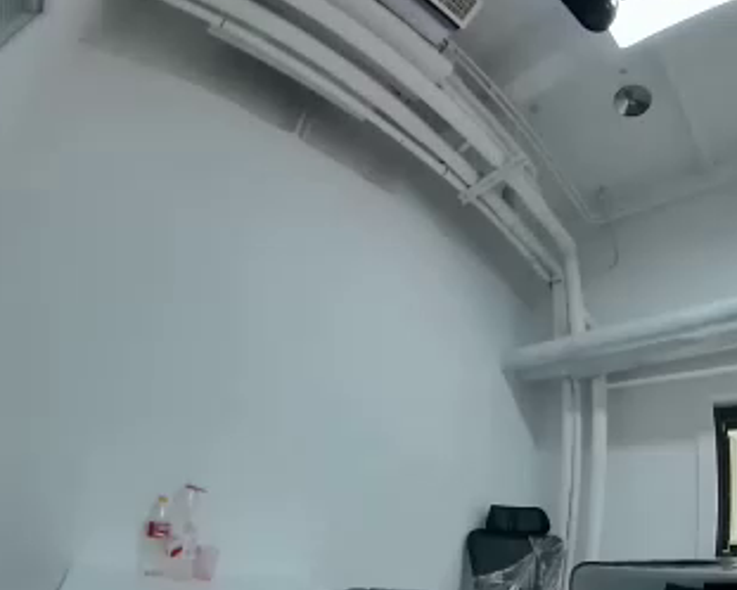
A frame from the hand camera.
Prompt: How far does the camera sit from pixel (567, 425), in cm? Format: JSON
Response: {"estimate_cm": 199.1}

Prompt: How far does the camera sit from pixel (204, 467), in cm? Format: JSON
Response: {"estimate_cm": 98.2}

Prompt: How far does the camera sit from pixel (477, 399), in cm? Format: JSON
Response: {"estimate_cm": 196.9}

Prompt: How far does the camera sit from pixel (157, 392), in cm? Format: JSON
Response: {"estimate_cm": 99.8}

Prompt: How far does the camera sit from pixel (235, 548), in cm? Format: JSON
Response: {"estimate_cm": 91.6}

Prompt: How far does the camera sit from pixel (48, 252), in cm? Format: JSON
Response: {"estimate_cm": 95.9}

